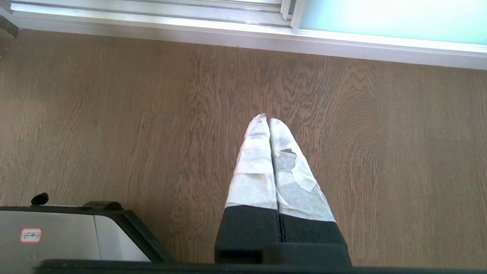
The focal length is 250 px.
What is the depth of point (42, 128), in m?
0.65
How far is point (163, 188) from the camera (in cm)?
62.1
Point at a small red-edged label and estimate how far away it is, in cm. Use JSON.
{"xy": [30, 235], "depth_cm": 36.3}
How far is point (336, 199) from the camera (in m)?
0.62
